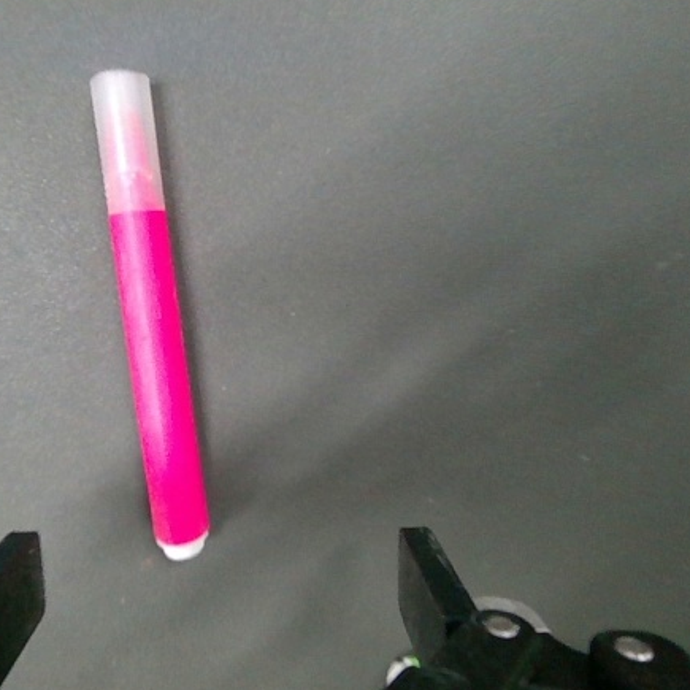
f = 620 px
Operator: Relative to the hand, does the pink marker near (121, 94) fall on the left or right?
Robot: left
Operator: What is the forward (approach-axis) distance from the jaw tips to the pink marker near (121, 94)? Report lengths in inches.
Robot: 0.3
